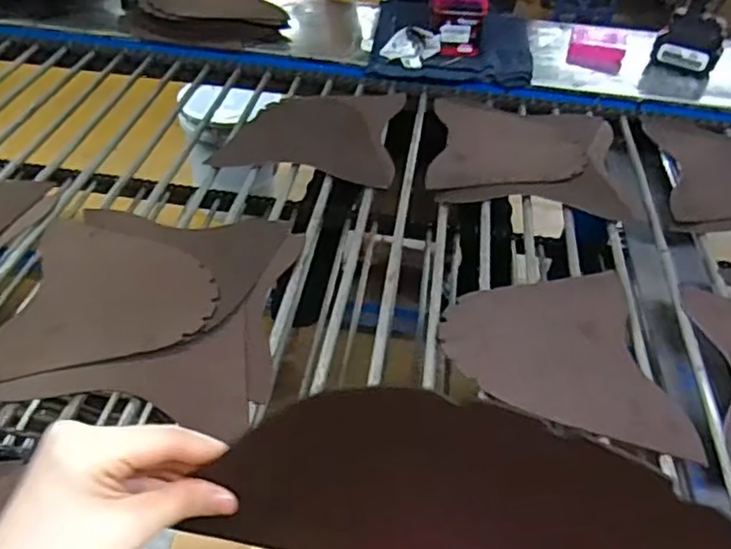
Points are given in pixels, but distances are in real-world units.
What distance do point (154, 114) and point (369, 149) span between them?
14.33 inches

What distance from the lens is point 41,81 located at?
1.085 metres

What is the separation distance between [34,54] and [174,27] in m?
0.260

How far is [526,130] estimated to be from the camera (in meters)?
1.045

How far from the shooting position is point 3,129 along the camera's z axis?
0.971 m

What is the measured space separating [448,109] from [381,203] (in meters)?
0.281

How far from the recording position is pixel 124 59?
1138mm

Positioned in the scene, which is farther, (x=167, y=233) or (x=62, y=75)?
(x=62, y=75)

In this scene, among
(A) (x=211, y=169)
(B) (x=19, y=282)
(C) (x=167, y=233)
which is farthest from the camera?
(A) (x=211, y=169)

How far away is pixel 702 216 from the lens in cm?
92.9

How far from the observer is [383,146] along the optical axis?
1.000 m

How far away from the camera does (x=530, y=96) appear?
1129mm

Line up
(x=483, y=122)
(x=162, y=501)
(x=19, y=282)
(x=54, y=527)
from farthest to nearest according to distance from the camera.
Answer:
(x=483, y=122) → (x=19, y=282) → (x=162, y=501) → (x=54, y=527)

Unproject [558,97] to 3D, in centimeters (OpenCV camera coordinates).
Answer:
(32.8, -30.2, 113.0)

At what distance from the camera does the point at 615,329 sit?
74.5 centimetres

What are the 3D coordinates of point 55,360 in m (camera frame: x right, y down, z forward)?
(-0.317, 0.088, 0.641)

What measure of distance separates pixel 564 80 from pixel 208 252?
0.726m

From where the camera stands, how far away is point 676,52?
3.909ft

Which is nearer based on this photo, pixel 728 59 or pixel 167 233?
pixel 167 233

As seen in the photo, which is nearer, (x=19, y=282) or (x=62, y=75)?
(x=19, y=282)

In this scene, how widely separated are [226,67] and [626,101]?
2.319 feet

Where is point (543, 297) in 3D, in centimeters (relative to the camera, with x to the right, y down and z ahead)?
(21.0, 2.7, 78.1)

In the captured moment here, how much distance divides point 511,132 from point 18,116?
0.787 metres
